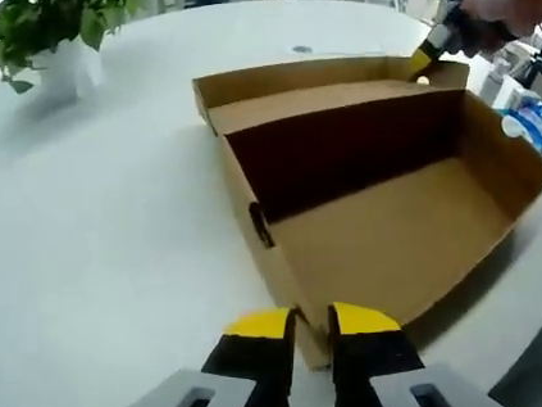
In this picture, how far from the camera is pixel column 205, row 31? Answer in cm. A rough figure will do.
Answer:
58
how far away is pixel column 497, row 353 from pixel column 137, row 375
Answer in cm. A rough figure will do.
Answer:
30
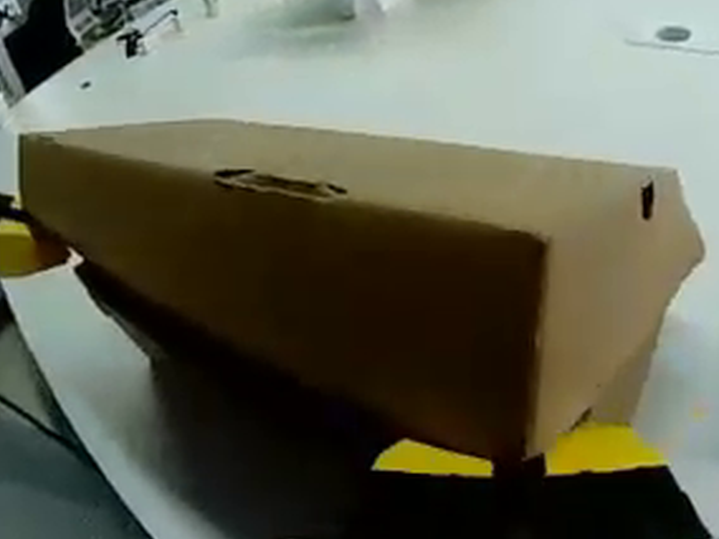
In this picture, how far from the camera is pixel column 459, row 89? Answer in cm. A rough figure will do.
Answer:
48
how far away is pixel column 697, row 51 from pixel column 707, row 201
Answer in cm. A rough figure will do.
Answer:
23
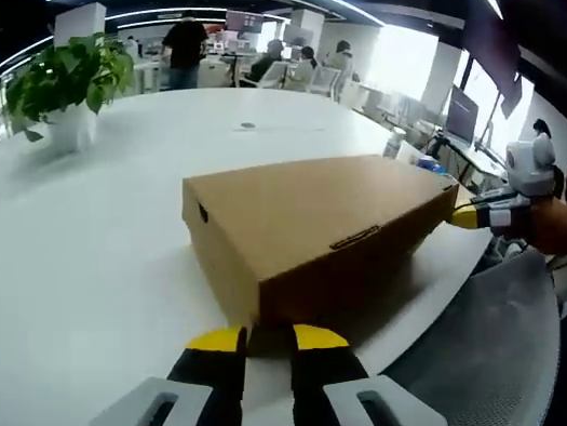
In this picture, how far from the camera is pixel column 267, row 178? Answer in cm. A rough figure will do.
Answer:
18
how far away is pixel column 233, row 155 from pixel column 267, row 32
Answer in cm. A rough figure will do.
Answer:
520
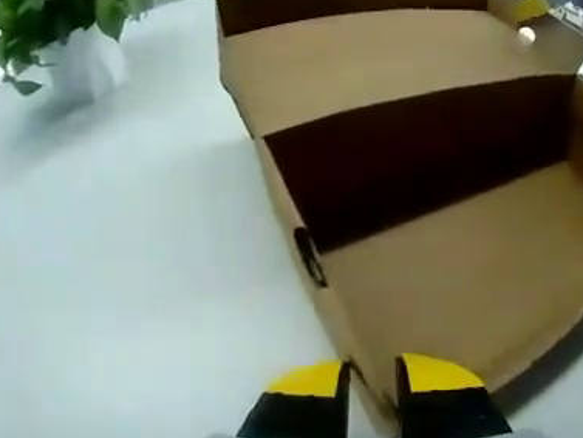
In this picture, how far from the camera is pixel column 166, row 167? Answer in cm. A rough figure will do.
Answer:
32
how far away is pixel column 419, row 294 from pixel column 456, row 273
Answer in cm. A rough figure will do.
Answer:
3
